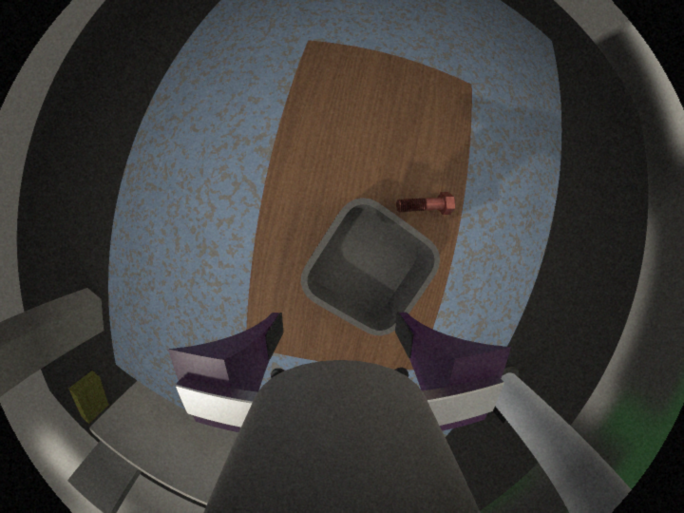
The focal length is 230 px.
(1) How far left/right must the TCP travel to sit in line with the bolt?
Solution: right 10.6 centimeters
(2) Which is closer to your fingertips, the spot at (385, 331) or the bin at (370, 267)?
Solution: the spot at (385, 331)
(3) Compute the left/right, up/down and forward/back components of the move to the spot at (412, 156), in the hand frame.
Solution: right 9.3 centimeters, up 15.2 centimeters, forward 14.4 centimeters
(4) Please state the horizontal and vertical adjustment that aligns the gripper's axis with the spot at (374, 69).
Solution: right 4.9 centimeters, up 28.3 centimeters
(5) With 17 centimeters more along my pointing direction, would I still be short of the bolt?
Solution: no
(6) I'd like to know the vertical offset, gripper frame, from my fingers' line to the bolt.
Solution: up 8.9 centimeters
